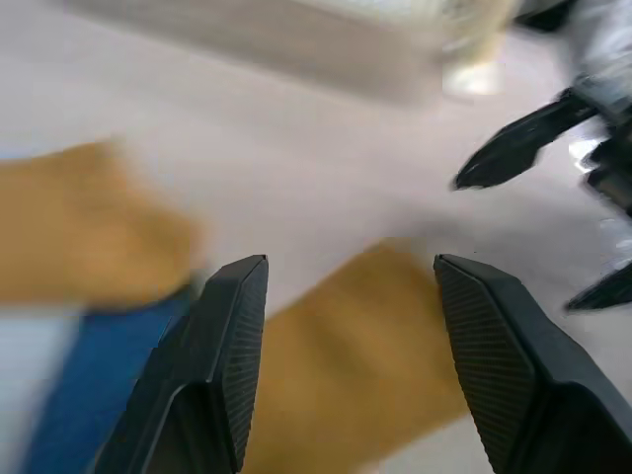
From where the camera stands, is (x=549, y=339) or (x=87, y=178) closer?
(x=549, y=339)

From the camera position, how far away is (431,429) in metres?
0.147

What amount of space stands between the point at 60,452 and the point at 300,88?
0.962 ft

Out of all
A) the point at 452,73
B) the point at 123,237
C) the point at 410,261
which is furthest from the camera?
the point at 452,73

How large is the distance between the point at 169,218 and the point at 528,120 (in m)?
0.188

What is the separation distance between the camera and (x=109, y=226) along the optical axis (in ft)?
0.566

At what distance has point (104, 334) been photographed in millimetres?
152

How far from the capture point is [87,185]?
180mm

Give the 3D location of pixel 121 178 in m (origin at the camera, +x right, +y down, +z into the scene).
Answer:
(-0.095, -0.030, 0.186)

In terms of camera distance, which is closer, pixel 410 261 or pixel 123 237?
pixel 123 237

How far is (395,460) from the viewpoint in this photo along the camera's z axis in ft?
0.468

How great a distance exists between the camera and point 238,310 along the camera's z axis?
0.071 metres

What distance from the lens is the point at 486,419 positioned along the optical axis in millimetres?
73

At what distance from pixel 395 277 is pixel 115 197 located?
5.63 inches

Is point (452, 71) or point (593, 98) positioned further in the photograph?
point (452, 71)

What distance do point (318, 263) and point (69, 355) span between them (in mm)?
117

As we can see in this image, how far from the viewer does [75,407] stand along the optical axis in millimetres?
133

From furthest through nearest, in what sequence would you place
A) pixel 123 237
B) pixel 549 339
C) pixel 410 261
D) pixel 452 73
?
pixel 452 73, pixel 410 261, pixel 123 237, pixel 549 339

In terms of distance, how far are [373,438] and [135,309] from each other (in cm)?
10.8

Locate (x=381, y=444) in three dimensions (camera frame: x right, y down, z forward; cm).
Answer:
(2.3, 7.5, 14.2)

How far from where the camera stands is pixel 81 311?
154 mm

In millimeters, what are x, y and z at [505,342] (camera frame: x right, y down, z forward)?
(32, 17, 66)

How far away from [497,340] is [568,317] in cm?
17.7
